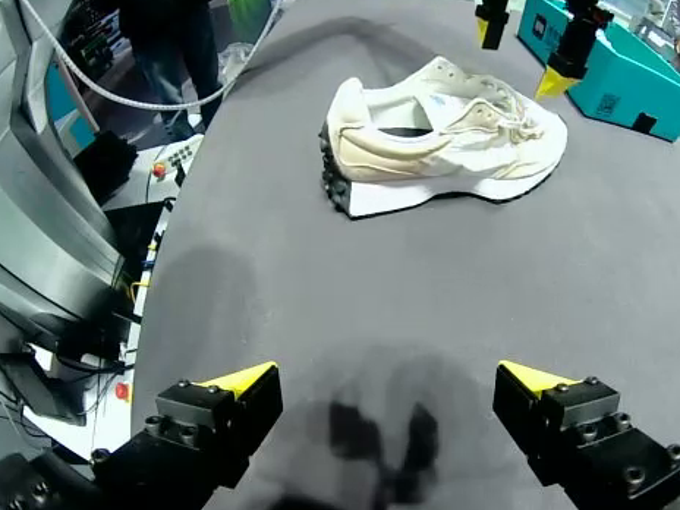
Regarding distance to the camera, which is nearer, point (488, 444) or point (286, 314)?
point (488, 444)

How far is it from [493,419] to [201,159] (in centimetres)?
43.5

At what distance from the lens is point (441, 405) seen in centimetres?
20.8

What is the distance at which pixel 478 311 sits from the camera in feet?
0.79

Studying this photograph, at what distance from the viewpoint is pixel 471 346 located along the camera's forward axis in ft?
0.75

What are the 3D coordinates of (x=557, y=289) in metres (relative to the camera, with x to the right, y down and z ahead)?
(0.203, 0.033, 0.239)

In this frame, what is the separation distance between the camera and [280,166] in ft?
1.13

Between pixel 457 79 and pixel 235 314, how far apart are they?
30.5 cm

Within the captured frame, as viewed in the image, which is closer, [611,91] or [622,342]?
[622,342]

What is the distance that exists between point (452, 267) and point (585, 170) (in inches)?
10.25

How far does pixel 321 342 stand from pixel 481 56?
1.898 ft

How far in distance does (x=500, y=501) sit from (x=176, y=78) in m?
1.40

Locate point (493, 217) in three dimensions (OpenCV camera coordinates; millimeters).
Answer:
(153, -39, 285)

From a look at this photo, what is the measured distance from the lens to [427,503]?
0.559 feet

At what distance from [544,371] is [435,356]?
0.324 feet

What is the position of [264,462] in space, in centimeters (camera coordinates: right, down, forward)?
(-6.6, 16.1, 20.0)

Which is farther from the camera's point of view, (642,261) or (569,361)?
(642,261)

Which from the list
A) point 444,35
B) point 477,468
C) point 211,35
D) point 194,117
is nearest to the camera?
point 477,468

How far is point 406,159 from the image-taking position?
245 millimetres

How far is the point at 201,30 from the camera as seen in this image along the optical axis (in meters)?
0.86

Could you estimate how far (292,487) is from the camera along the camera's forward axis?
0.19 metres

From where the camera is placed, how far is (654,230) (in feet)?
0.82

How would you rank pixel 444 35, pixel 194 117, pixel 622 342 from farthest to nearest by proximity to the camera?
pixel 194 117
pixel 444 35
pixel 622 342
